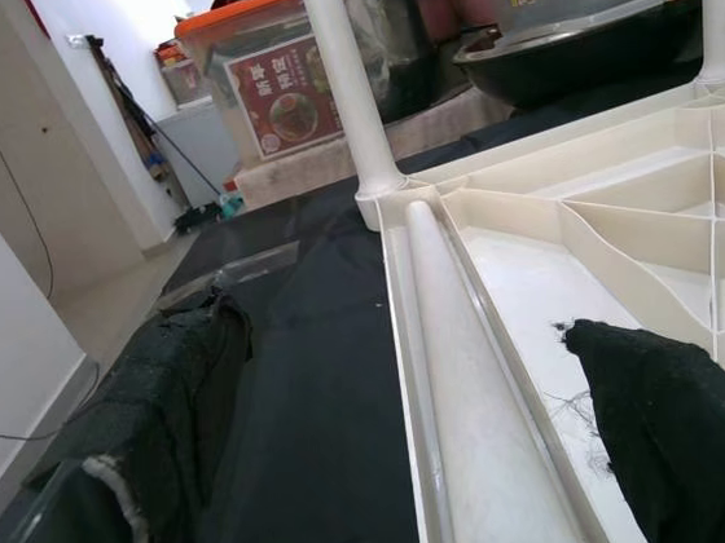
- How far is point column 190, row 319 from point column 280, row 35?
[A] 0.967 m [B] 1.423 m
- A
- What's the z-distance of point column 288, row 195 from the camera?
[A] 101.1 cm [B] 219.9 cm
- A
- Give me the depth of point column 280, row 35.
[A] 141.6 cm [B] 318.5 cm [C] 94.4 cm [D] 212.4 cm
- C
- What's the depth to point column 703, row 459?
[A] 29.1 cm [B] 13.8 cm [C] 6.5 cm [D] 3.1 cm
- C
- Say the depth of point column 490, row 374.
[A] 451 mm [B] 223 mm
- B
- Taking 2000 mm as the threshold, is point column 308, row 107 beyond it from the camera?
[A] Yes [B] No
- B
